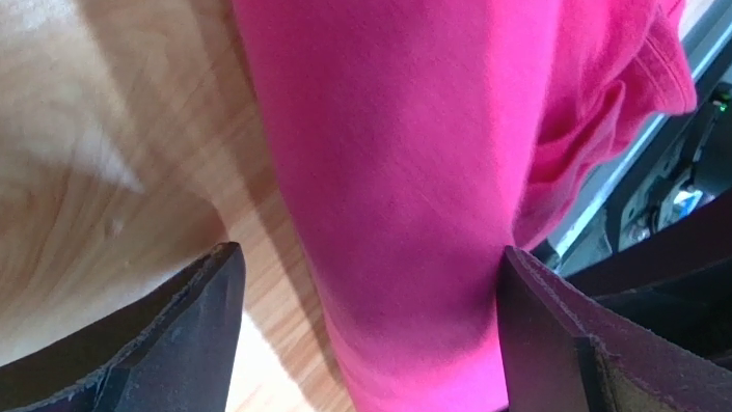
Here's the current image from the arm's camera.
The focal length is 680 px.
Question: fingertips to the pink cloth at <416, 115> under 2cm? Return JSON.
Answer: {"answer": false}

